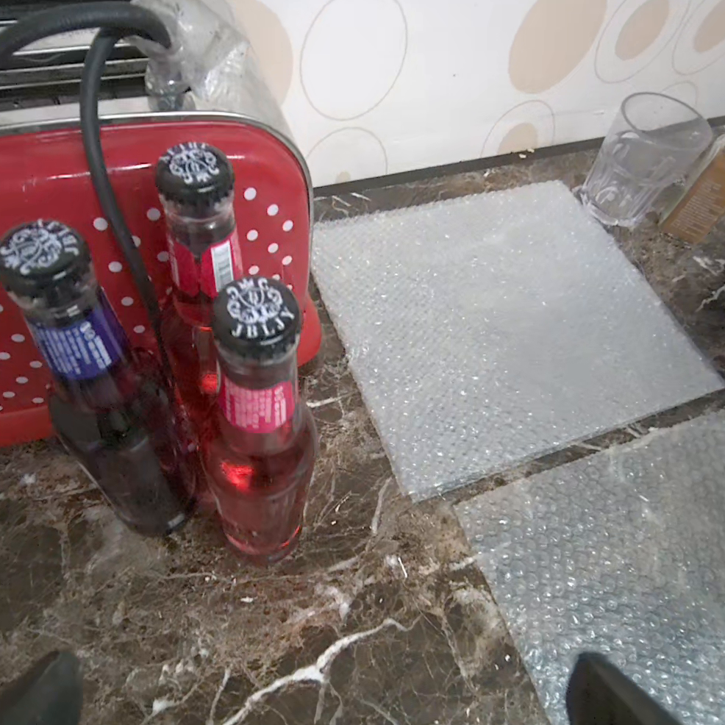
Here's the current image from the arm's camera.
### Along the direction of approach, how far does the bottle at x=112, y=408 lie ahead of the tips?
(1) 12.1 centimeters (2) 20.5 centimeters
1

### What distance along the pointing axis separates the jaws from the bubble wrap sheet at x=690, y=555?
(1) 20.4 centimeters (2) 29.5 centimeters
1

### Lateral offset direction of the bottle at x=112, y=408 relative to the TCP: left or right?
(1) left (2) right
1

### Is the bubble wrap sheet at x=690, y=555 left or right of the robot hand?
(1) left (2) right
2

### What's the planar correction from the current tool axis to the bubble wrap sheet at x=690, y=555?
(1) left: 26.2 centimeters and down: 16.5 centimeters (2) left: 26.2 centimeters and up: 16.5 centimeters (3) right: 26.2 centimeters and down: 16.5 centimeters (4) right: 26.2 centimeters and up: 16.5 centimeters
3

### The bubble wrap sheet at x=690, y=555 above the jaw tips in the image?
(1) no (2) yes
2

